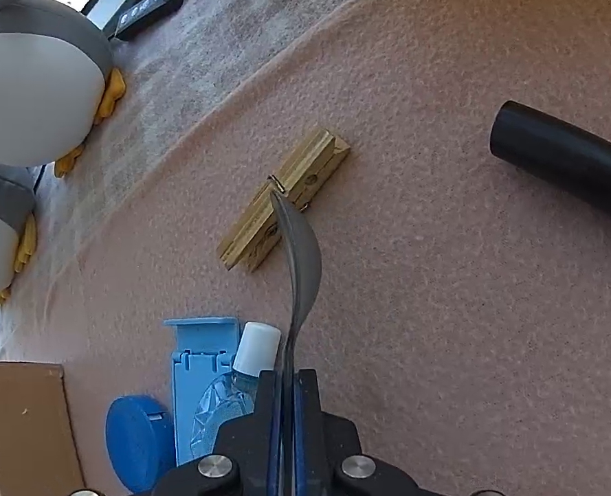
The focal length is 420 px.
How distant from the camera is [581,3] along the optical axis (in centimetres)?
9.6

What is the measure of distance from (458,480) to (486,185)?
0.273ft

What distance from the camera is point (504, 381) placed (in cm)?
9.9

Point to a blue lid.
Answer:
(137, 444)

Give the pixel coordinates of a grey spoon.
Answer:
(300, 262)

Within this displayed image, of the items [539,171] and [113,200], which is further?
[113,200]

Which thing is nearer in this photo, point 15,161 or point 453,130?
point 453,130

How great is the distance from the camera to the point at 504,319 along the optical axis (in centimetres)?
10.3

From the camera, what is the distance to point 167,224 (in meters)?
0.195

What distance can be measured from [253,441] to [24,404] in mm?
218

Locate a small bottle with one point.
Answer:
[247, 365]

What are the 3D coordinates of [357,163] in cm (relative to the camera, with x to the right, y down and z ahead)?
(1.7, -2.8, 13.8)

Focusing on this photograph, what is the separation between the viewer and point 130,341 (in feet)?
0.661

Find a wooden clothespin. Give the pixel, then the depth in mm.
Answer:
(310, 164), 135 mm

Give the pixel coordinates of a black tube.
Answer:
[587,170]

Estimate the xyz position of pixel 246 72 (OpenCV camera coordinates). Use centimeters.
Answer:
(-2.7, -8.2, 18.4)

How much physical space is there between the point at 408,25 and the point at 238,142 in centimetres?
8.4

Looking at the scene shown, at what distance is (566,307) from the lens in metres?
0.093

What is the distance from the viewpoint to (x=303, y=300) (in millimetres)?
122

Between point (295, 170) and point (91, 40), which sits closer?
point (295, 170)

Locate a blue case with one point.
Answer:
(192,379)

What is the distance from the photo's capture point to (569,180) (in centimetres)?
8.8

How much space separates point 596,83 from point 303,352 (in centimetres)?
12.6
